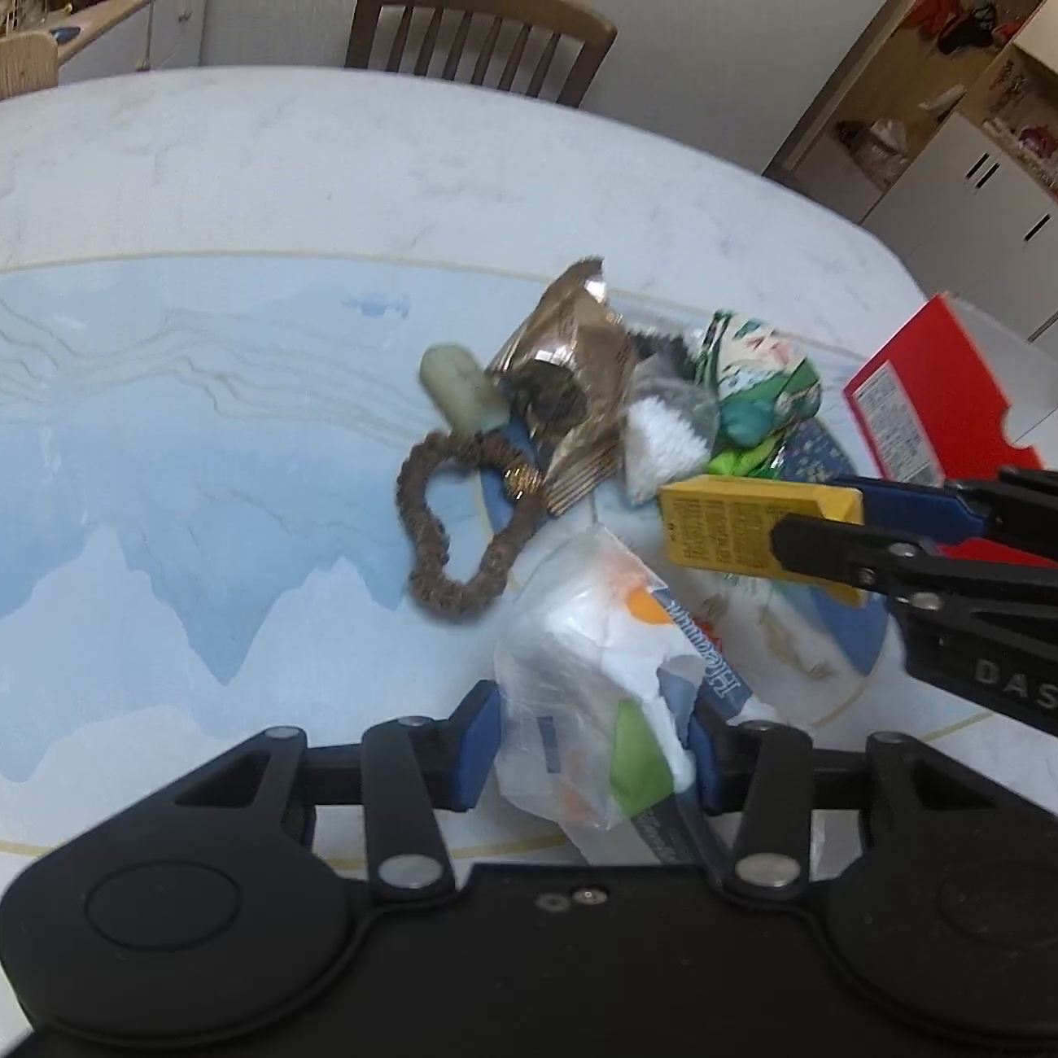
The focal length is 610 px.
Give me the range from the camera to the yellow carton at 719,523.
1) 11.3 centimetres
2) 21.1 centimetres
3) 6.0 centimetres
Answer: 2
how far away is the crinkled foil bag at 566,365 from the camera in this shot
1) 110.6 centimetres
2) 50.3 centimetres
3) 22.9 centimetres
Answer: 3
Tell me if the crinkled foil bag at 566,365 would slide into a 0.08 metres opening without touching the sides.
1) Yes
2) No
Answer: 1
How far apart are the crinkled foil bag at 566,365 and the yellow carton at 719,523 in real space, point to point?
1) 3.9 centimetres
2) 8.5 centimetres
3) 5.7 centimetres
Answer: 2
